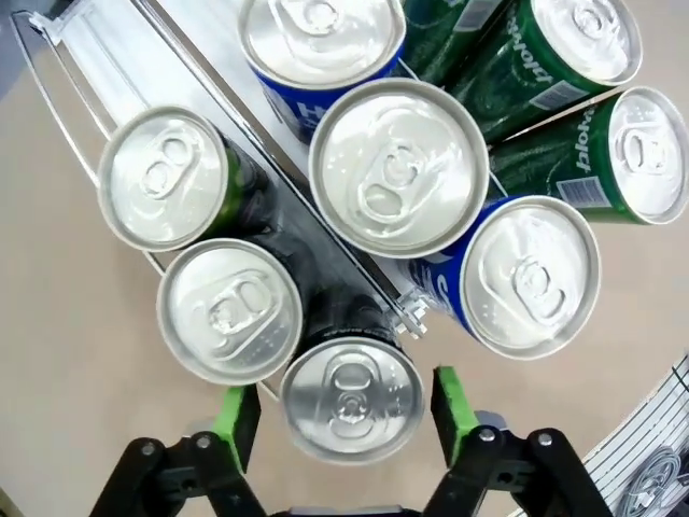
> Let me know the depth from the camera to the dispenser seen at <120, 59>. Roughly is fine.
0.23 m
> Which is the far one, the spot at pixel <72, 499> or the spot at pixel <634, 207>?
the spot at pixel <72, 499>
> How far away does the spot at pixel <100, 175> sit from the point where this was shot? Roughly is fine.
0.12 m
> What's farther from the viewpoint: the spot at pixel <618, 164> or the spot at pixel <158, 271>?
the spot at pixel <158, 271>
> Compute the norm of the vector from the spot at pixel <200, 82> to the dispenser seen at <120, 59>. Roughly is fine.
0.08 m
